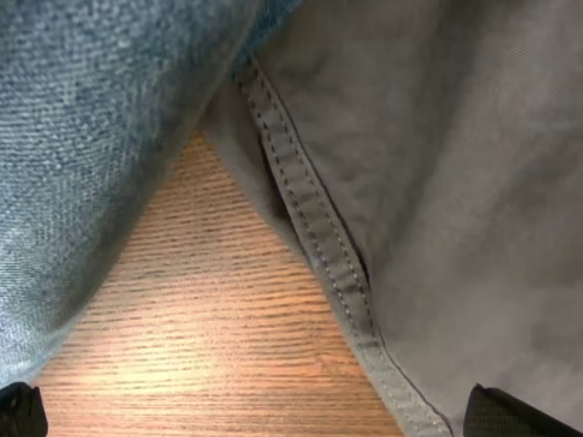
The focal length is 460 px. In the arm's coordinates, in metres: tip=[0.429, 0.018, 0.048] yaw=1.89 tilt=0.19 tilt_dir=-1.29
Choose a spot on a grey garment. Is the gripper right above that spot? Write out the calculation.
Grey garment: at (514, 171)
Going straight down, the gripper lands at: (289, 275)
Gap right in the picture ≈ 0.053 m
Gap up in the picture ≈ 0.043 m
Picture right, in the arm's axes = (cos(yaw), sin(yaw)) = (cos(1.89), sin(1.89)) = (-0.314, 0.949)
Picture up, in the arm's axes = (-sin(yaw), cos(yaw)) = (-0.949, -0.314)
Move = gap right · picture right + gap up · picture up = 0.053 · (-0.314, 0.949) + 0.043 · (-0.949, -0.314) = (-0.057, 0.037) m
New position = tip + move = (0.429, 0.018) + (-0.057, 0.037) = (0.372, 0.055) m
Length of the move = √((-0.057)² + 0.037²) = 0.068 m
Lined up (within 0.02 m)? 0.068 ≥ 0.02, so no
